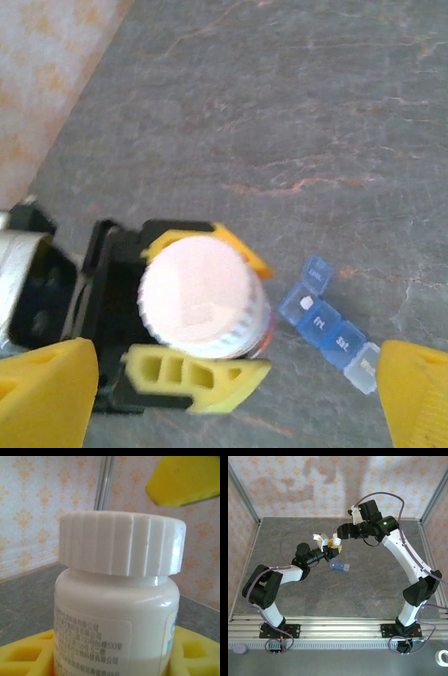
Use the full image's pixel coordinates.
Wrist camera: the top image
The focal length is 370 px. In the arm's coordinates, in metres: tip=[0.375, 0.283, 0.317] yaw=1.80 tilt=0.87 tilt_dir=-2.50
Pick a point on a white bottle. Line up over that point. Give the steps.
White bottle: at (200, 294)
Going straight down, the gripper lands at: (366, 345)
Gap right in the picture ≈ -0.024 m
Gap up in the picture ≈ 0.020 m
Picture right, in the arm's axes = (cos(yaw), sin(yaw)) = (cos(1.80), sin(1.80)) = (-0.227, 0.974)
Picture up, in the arm's axes = (-sin(yaw), cos(yaw)) = (-0.974, -0.227)
Move = gap right · picture right + gap up · picture up = -0.024 · (-0.227, 0.974) + 0.020 · (-0.974, -0.227) = (-0.014, -0.028) m
New position = tip + move = (0.375, 0.283) + (-0.014, -0.028) = (0.361, 0.255) m
Distance to move = √((-0.014)² + (-0.028)²) = 0.031 m
Lined up to begin with (within 0.02 m)? 0.031 ≥ 0.02, so no
